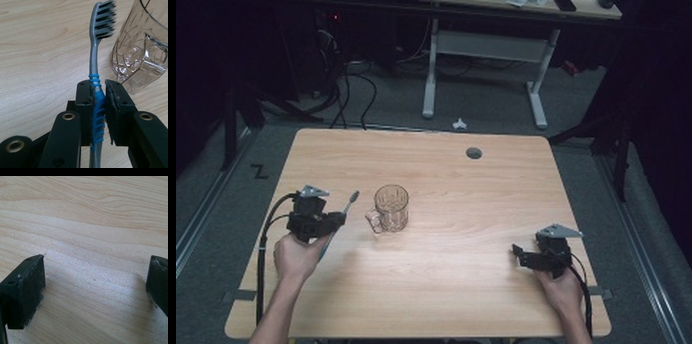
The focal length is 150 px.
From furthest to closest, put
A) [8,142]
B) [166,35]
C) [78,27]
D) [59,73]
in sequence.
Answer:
[78,27] > [59,73] > [166,35] > [8,142]

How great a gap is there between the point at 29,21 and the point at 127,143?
225 mm

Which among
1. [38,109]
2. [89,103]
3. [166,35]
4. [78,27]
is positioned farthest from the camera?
[78,27]

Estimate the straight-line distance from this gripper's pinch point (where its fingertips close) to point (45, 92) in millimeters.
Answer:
95

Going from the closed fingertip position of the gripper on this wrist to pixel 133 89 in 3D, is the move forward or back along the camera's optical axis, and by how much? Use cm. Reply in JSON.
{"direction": "forward", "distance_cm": 6.2}

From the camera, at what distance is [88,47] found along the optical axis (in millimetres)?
229

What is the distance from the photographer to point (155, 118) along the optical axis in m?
0.07

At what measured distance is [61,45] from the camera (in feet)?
0.73

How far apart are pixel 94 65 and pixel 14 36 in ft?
0.54

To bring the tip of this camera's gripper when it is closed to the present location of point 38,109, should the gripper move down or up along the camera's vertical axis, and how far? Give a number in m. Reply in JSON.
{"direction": "down", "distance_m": 0.023}

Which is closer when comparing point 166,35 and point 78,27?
point 166,35

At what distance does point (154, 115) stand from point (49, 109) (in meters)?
0.13

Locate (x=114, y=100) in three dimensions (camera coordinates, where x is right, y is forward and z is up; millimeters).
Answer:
(17, 86, -9)

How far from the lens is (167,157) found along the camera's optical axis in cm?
4.9

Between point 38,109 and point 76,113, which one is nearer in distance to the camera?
point 76,113

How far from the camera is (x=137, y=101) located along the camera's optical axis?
8.07 inches

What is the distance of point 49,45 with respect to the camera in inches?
8.64

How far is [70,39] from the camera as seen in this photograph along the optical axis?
0.23 metres

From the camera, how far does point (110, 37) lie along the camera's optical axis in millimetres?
244

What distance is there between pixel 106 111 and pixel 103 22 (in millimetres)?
57

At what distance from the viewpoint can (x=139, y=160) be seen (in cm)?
6.6

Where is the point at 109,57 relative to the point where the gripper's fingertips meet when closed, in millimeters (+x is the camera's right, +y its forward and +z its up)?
(29, 114, 48)

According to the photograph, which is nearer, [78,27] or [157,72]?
[157,72]

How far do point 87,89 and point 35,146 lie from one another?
0.146 ft

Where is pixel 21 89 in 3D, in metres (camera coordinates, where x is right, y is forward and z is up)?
(-0.077, 0.187, -0.006)

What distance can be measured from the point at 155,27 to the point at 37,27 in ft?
0.56

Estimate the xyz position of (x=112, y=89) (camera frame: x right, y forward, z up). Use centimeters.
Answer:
(1.8, 9.4, -0.4)
